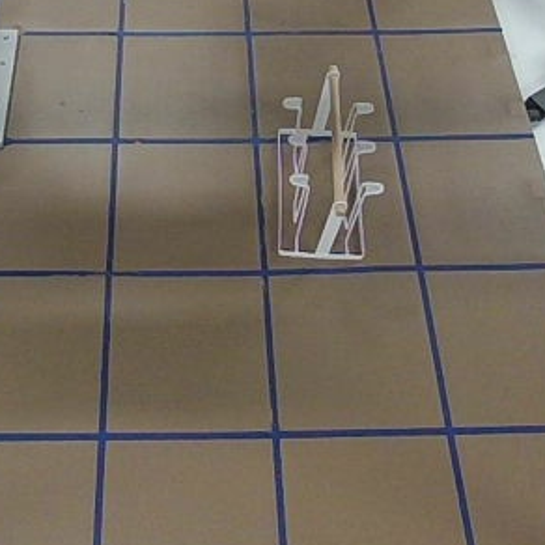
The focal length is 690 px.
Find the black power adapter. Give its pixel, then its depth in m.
(538, 105), 1.272 m
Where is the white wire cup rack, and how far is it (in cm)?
(320, 167), 114.6 cm
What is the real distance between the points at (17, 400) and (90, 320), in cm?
15.0
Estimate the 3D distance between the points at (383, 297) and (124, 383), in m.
0.41
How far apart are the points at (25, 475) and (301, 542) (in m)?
0.37
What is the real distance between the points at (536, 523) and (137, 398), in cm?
54.2
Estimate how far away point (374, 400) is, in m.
0.97
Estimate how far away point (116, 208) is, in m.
1.12
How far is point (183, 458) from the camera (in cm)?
93.0
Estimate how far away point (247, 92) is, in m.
1.23
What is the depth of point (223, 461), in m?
0.93
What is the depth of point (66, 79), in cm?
125.2
